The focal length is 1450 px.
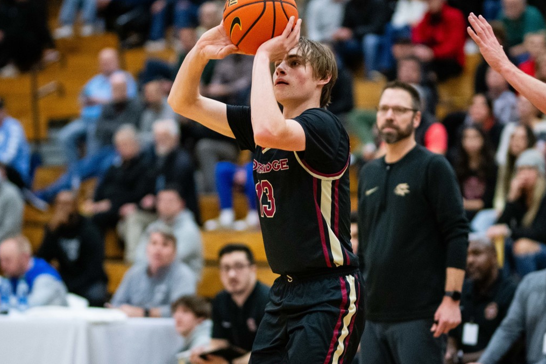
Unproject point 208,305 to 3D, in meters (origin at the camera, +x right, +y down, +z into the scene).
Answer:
(-0.55, 1.06, 12.45)

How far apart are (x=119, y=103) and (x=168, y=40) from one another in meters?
4.26

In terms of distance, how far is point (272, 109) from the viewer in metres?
5.79

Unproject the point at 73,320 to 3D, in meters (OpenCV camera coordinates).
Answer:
(-1.55, 1.08, 11.30)

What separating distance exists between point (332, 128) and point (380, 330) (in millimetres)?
2534

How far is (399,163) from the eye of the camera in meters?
8.64

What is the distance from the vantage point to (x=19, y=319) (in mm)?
11327

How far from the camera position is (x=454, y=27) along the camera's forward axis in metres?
18.6

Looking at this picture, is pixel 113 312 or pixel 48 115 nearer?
pixel 113 312

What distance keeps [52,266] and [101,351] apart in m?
4.03

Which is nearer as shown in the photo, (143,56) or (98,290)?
(98,290)

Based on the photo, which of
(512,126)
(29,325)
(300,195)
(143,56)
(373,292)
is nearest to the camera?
(300,195)

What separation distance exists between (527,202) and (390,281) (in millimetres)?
5277

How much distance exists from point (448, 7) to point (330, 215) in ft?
43.5

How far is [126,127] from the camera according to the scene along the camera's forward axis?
18.1 m

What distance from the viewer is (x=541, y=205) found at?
13069 millimetres

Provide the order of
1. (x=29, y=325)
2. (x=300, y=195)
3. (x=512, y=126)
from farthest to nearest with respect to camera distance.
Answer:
(x=512, y=126) → (x=29, y=325) → (x=300, y=195)

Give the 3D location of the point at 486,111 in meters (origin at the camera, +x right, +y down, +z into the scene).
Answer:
(2.33, -0.77, 15.85)

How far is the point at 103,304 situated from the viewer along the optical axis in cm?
1532

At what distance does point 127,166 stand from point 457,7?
5.11 meters

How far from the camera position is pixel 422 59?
17908 millimetres

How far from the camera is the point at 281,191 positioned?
6.21 m

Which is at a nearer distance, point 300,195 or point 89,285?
point 300,195
